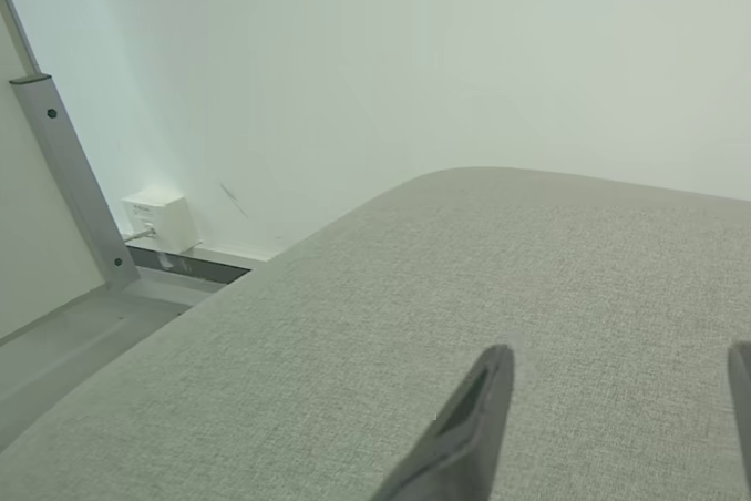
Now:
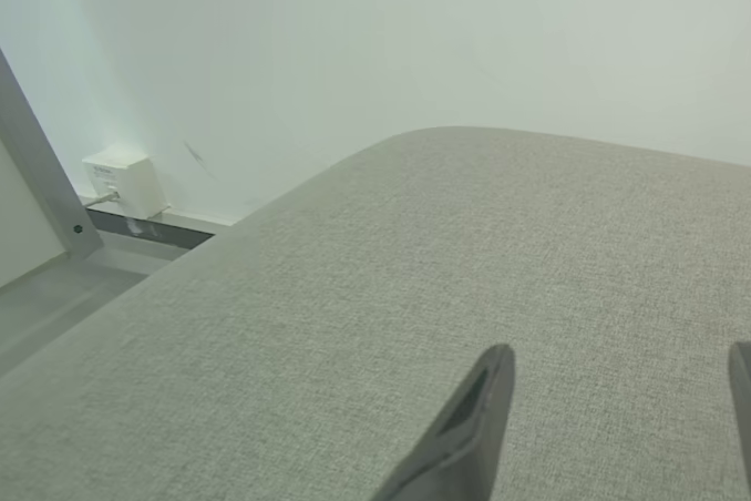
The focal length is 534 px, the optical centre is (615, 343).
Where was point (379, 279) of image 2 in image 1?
[423, 289]
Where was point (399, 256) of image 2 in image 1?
[438, 271]
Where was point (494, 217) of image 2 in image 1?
[516, 240]
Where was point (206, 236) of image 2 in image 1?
[241, 270]
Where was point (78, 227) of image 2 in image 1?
[118, 260]
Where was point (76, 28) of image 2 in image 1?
[126, 80]
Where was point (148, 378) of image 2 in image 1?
[238, 364]
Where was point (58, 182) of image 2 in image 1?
[102, 218]
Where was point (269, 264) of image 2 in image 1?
[328, 278]
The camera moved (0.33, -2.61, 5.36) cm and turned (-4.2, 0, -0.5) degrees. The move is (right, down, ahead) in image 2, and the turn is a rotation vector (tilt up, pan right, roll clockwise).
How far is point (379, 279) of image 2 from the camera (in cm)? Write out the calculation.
Match in image 1: (423, 289)
Lens distortion: small
Without the rotation = (423, 289) rotated by (4.2, 0, 0.5) degrees = (422, 247)
Parallax in x = 422 − 379 = 43 px
Pixels from centre = 422 − 615 = -193 px
Depth = (focal length × move right − pixels from centre × move ahead) ÷ parallax = (534 × 0.33 − (-193) × 5.36) ÷ 43 = (176.22 − (-1034.48)) ÷ 43 = 1210.7 ÷ 43 = 28.2 cm
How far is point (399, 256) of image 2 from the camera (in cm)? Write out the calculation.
Match in image 1: (438, 271)
Lens distortion: small
Without the rotation = (438, 271) rotated by (4.2, 0, 0.5) degrees = (437, 229)
Parallax in x = 437 − 399 = 38 px
Pixels from centre = 437 − 615 = -178 px
Depth = (focal length × move right − pixels from centre × move ahead) ÷ parallax = (534 × 0.33 − (-178) × 5.36) ÷ 38 = (176.22 − (-954.08)) ÷ 38 = 1130.3 ÷ 38 = 29.7 cm
